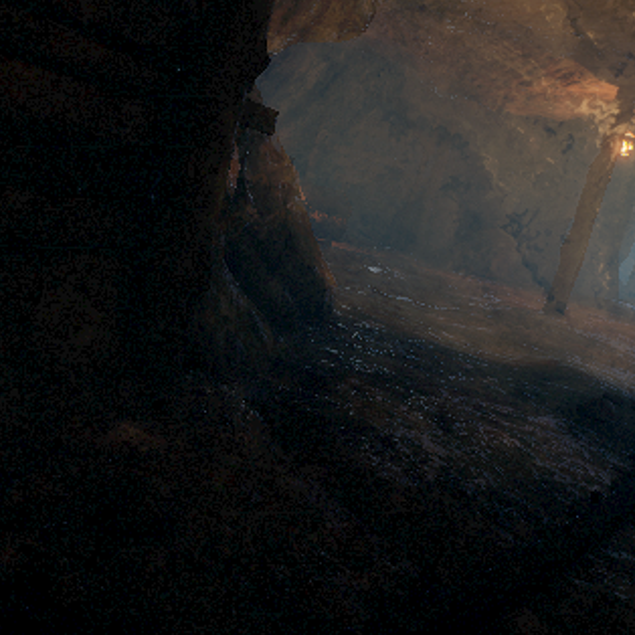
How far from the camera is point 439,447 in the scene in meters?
3.95

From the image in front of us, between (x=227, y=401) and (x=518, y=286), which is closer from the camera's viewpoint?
(x=227, y=401)

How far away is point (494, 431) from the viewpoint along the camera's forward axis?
14.8 feet

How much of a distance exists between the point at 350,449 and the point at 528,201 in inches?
795

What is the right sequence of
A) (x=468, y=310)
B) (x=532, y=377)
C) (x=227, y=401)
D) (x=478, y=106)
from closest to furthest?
(x=227, y=401)
(x=532, y=377)
(x=468, y=310)
(x=478, y=106)

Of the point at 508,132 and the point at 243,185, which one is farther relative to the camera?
the point at 508,132

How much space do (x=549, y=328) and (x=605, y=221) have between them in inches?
579

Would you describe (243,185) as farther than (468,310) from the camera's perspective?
No

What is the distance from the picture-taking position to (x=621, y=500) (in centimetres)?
399

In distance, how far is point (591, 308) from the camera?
17.7 metres

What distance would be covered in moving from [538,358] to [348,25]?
4.72 meters

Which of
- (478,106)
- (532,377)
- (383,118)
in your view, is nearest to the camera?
(532,377)

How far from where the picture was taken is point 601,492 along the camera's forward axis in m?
4.31

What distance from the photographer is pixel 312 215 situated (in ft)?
52.4

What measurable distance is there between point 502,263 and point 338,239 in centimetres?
533

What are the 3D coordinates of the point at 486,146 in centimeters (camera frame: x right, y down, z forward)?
(496, -522, 2004)

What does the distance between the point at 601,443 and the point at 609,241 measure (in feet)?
65.2

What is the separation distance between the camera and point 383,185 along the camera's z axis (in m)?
19.2

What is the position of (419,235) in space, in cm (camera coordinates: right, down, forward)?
(285, -245, 1928)

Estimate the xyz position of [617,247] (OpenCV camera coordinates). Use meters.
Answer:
(9.96, -2.54, 23.80)

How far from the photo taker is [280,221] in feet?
21.8

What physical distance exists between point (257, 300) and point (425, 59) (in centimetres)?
1007

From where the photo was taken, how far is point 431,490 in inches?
136
